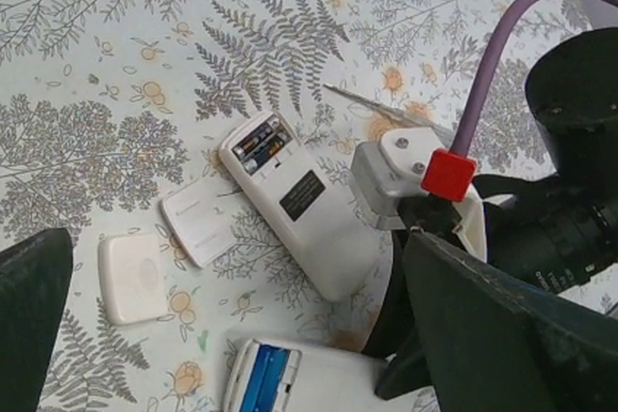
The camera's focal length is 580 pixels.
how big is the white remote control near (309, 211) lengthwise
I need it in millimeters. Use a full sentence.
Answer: The estimated length of the white remote control near (309, 211) is 133 mm.
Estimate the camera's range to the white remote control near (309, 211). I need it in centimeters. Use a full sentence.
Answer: Relative to the camera, the white remote control near (309, 211) sits at a depth of 38 cm.
